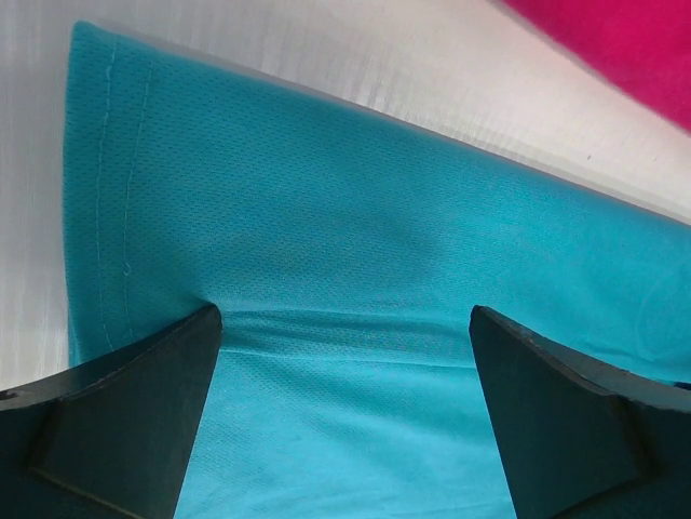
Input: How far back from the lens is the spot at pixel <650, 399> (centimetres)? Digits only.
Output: 6.8
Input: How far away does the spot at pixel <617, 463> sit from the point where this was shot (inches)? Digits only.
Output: 2.7
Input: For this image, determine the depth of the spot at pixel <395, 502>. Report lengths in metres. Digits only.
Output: 0.231
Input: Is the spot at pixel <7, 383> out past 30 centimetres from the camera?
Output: no
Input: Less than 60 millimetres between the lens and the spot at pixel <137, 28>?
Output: no
